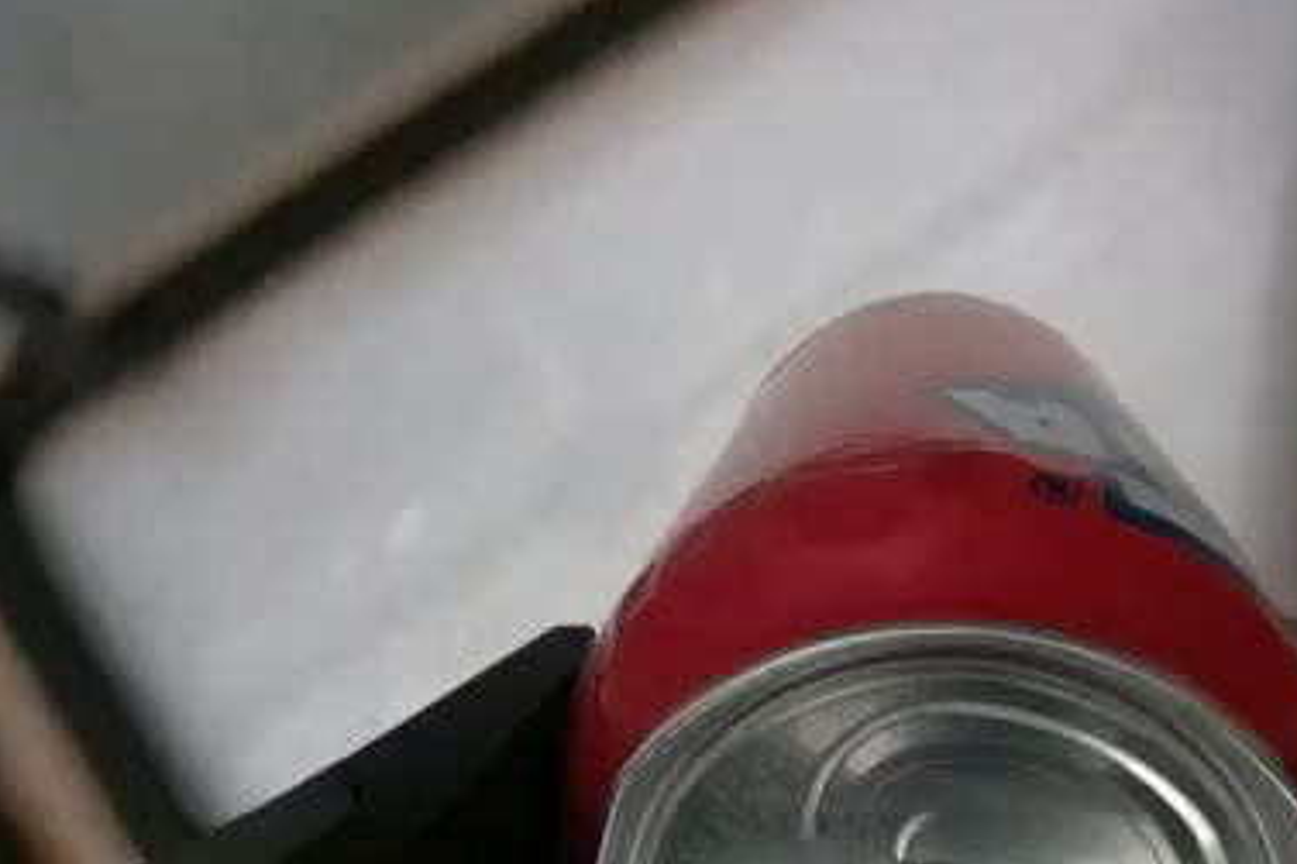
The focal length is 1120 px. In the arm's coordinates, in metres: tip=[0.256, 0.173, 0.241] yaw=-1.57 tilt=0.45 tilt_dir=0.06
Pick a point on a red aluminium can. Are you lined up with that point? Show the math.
Red aluminium can: at (944, 487)
Spot straight below the gripper: (900, 673)
Error right in the image ≈ 0.002 m
Error up in the image ≈ 0.016 m
Image right, in the arm's axes = (cos(yaw), sin(yaw)) = (cos(-1.57), sin(-1.57)) = (0.001, -1.000)
Image up, in the arm's axes = (-sin(yaw), cos(yaw)) = (1.000, 0.001)
Move = error right * image right + error up * image up = 0.002 * (0.001, -1.000) + 0.016 * (1.000, 0.001) = (0.016, -0.002) m
New position = tip + move = (0.256, 0.173) + (0.016, -0.002) = (0.272, 0.171) m
Length of the move = sqrt(0.016^2 + (-0.002)^2) = 0.016 m
Lined up (within 0.02 m)? 0.016 < 0.02, so yes
